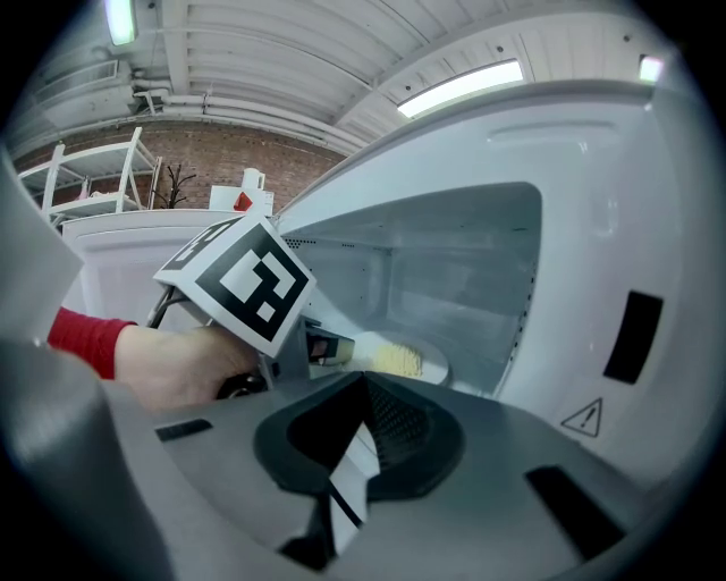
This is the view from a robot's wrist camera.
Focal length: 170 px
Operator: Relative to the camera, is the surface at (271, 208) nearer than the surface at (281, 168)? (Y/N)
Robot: Y
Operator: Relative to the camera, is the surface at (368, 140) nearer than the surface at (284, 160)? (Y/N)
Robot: N
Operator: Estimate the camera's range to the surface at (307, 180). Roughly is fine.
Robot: 6 feet
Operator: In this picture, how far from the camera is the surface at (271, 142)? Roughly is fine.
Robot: 5 feet
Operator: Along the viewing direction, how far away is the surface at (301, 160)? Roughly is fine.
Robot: 6 feet
